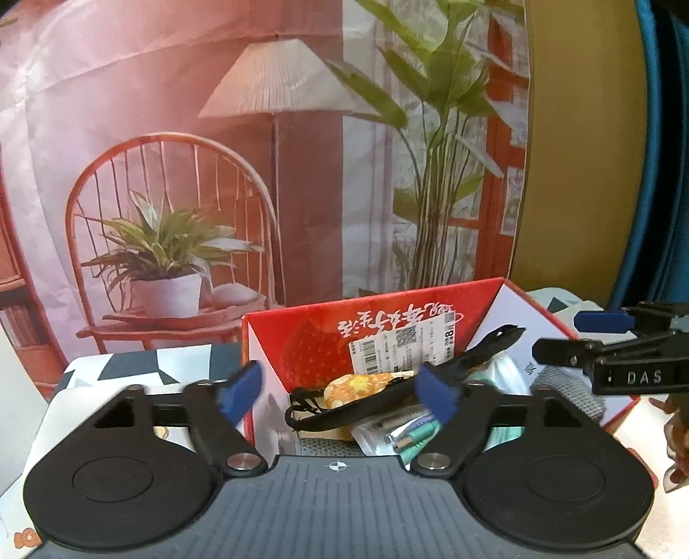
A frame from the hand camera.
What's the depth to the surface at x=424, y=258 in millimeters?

Its depth is about 622 mm.

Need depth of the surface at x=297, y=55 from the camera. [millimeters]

396 mm from the camera.

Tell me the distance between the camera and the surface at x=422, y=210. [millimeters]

I'd estimate 571 mm.

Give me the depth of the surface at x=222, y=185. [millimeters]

Roughly 475 mm.

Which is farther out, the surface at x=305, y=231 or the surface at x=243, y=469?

My answer is the surface at x=305, y=231.

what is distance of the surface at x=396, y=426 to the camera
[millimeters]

I'd estimate 212 mm.

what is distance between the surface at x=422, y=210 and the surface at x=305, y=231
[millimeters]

I'd say 219 mm.

